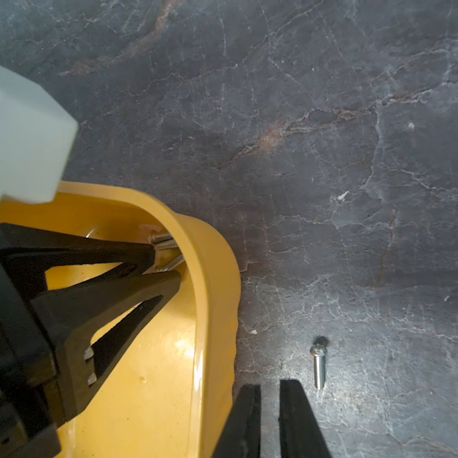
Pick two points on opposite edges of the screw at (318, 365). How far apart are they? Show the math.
Actual size ≈ 2.7 cm
Opposite edges: (318, 344), (318, 389)
Size in the image = 389 - 344 = 45 px
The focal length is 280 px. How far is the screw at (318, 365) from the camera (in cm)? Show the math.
Distance = focal length · actual size / size in the image = 280 · 2.7 / 45 = 16.8 cm
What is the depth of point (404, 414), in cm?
15.6
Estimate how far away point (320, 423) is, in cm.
17.0
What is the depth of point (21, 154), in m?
0.079
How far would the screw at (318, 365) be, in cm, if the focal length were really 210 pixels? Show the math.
Distance = focal length · actual size / size in the image = 210 · 2.7 / 45 = 12.6 cm
